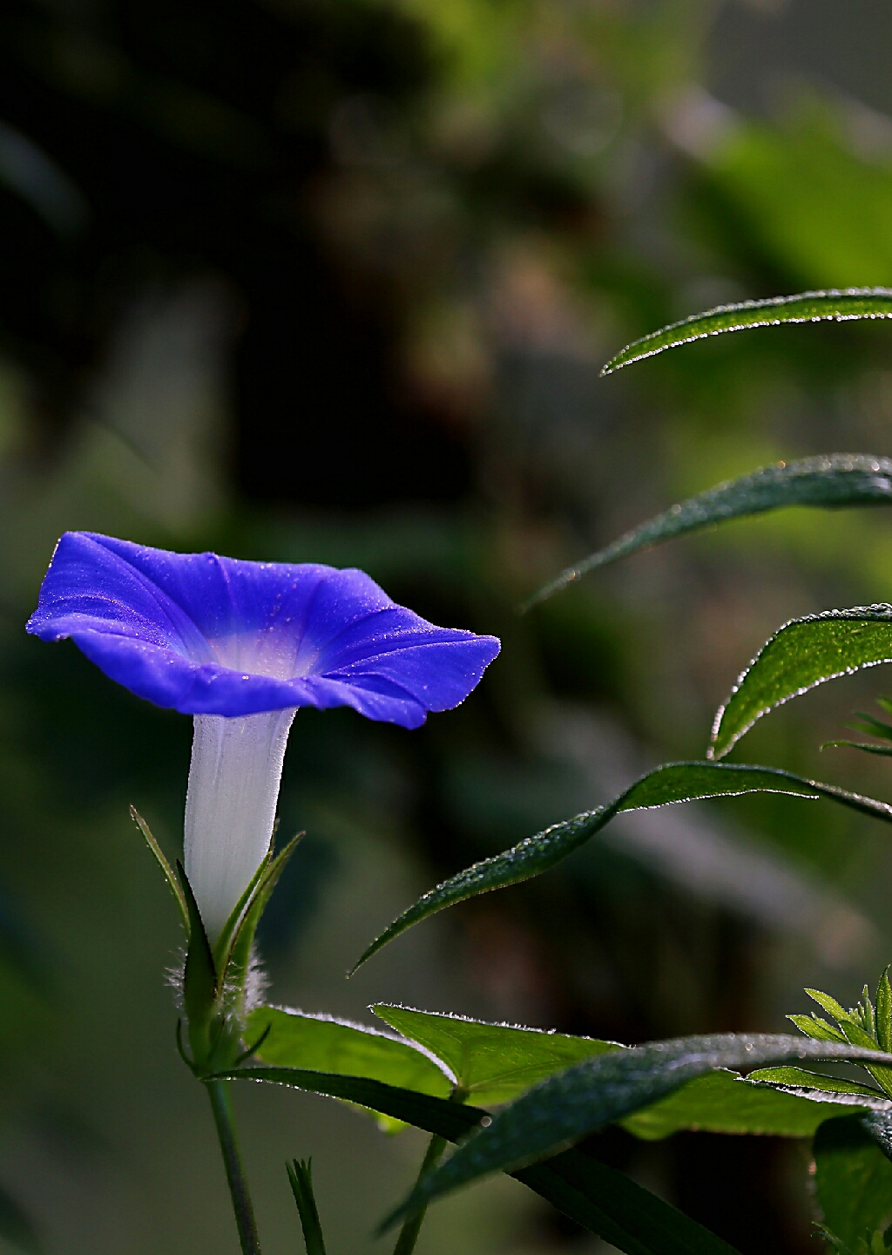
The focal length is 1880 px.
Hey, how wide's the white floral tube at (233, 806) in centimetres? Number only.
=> 0.9
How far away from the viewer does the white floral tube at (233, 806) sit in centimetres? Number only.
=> 18.0
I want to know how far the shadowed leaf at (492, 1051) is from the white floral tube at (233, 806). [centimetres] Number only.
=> 3.5
